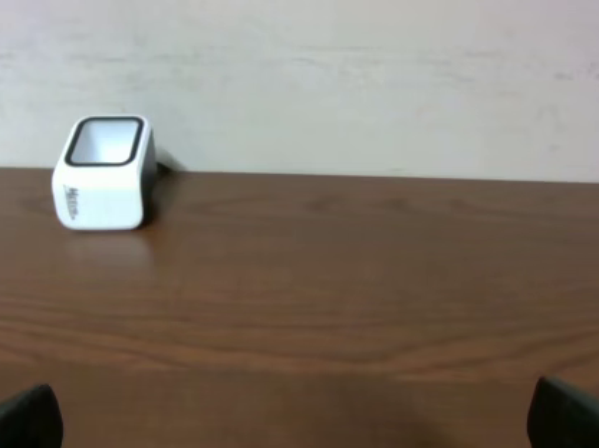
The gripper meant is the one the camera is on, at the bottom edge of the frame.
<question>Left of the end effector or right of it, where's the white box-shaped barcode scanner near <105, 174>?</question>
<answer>left</answer>
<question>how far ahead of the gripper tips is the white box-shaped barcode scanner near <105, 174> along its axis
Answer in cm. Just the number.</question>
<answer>36.7</answer>
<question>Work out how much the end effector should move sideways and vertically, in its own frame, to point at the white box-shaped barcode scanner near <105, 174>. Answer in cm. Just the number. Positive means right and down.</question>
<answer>(-17.8, 4.3)</answer>
